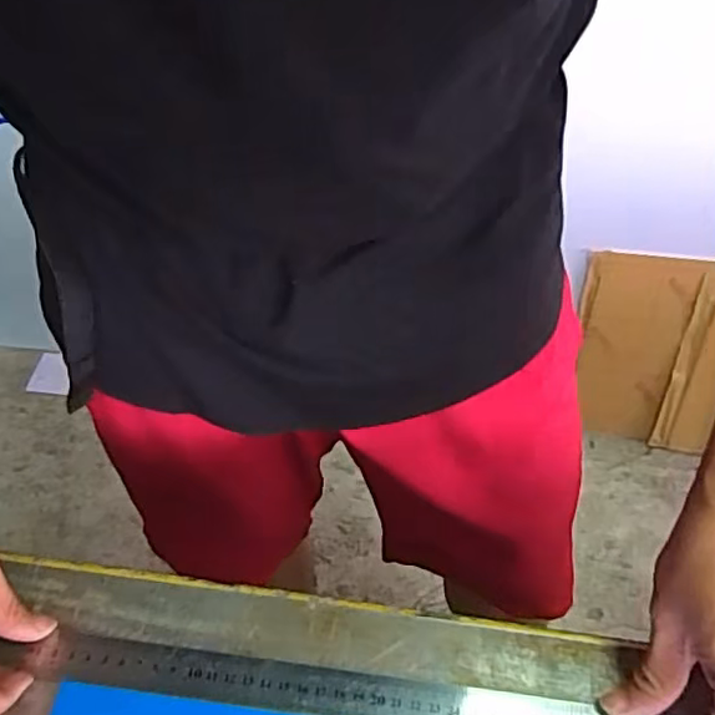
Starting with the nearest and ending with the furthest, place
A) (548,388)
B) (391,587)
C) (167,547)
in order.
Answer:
(548,388), (167,547), (391,587)

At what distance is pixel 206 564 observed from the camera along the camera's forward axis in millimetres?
721

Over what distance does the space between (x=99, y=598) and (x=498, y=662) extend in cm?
23.2

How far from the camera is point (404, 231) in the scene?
0.425m

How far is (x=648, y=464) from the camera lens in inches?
52.97

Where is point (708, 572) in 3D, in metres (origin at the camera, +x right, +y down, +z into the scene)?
(0.158, 0.099, 0.335)

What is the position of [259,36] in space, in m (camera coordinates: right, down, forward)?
(-0.032, -0.100, 0.241)

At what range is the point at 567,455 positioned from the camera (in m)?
0.604

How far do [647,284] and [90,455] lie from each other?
102.8 cm

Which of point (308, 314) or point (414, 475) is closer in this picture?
point (308, 314)

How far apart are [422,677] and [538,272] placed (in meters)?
0.267

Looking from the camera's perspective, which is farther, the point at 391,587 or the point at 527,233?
the point at 391,587

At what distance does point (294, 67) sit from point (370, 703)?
0.304m

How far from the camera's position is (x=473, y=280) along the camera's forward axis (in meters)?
0.470

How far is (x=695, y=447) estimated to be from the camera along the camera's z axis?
52.83 inches

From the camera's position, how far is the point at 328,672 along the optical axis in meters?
0.380

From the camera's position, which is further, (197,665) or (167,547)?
(167,547)

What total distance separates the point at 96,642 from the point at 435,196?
30.5 centimetres

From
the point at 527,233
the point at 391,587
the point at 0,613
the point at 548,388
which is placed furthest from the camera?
the point at 391,587

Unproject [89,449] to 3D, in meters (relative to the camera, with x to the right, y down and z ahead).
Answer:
(-0.527, 0.183, 1.384)

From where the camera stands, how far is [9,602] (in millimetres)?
373

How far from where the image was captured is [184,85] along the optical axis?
0.255 metres

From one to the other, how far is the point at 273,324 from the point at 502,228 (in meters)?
0.152
